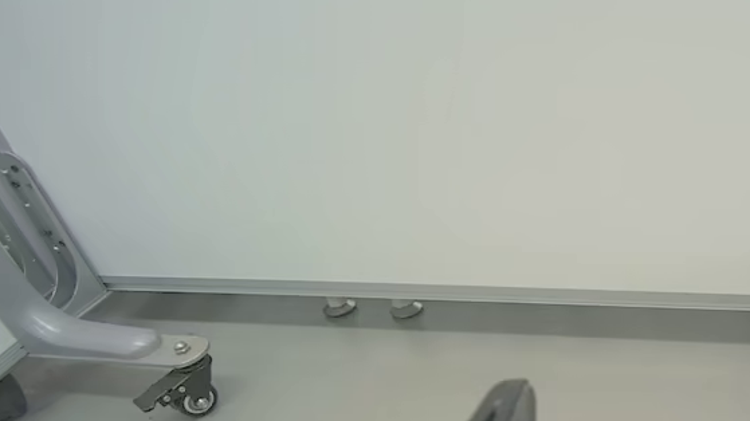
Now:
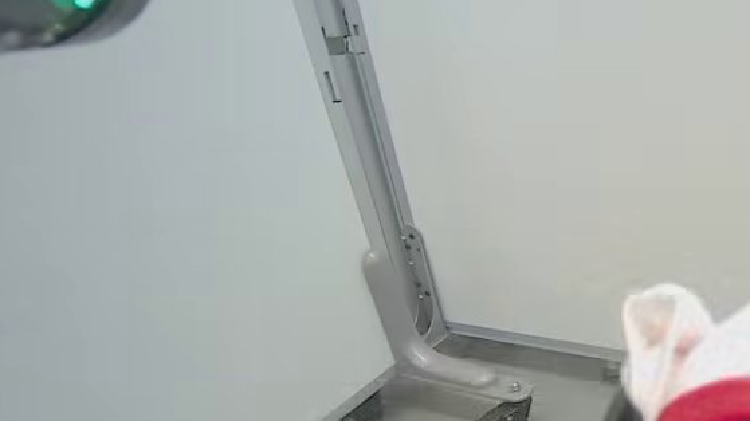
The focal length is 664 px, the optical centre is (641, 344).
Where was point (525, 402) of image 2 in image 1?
[201, 365]
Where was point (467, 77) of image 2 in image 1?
out of view
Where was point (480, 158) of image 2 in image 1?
[70, 46]
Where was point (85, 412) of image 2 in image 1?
out of view
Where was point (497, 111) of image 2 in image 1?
out of view
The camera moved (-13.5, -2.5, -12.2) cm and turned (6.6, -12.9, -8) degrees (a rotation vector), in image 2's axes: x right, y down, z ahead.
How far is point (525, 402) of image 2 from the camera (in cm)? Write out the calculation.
Same point in image 1: (201, 365)
Lens distortion: small
With the camera's turn undone = (201, 365) rotated by (-6.6, 12.9, 8) degrees = (385, 390)
Parallax in x = 385 - 525 = -140 px
Pixels from centre = 385 - 641 = -256 px
Depth = (focal length * move right - pixels from centre * move ahead) / parallax = (664 * (-13.5) - (-256) * (-12.2)) / (-140) = (-8964 - 3123.2) / (-140) = -12087.2 / (-140) = 86.3 cm
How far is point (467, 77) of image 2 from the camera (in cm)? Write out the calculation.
Same point in image 1: out of view, so can't triangulate
Estimated depth ~ 77.2 cm
